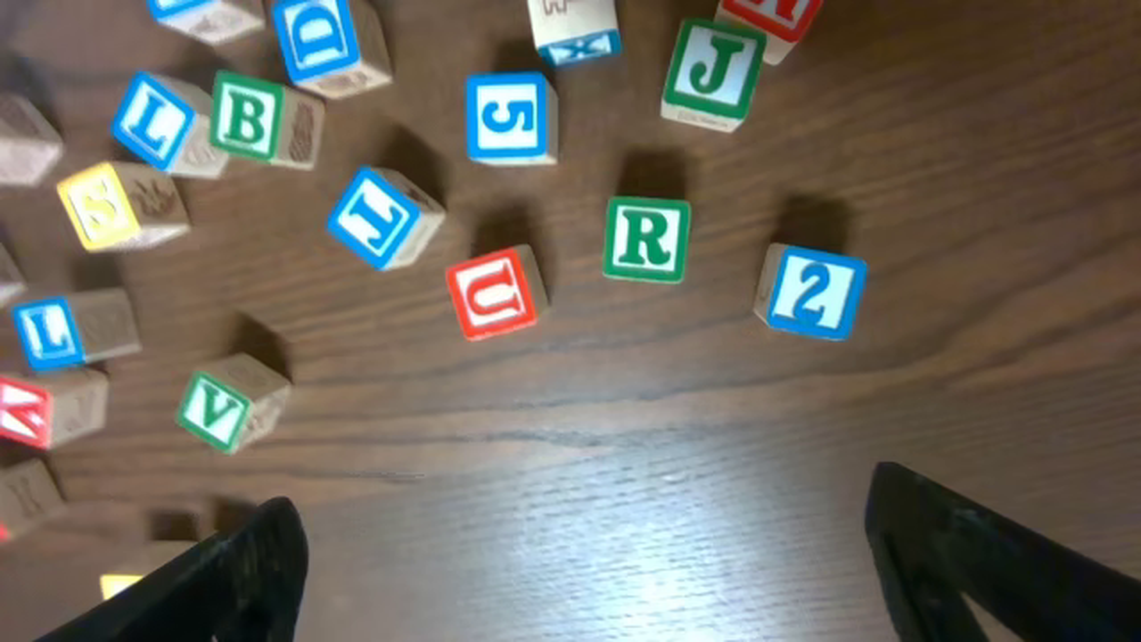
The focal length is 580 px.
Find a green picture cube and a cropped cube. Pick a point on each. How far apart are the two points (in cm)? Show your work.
Green picture cube: at (648, 222), depth ≈ 21.1 cm
Cropped cube: at (512, 100), depth ≈ 21.1 cm
Gap across the image ≈ 6.6 cm
Depth gap = 21.1 - 21.1 = 0.0 cm
Straight-line distance = √(gap across the image² + depth gap²) = √(6.6² + 0.0²) = 6.6 cm
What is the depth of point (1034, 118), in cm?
21.5
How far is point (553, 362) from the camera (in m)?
0.26
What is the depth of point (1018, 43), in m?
0.21
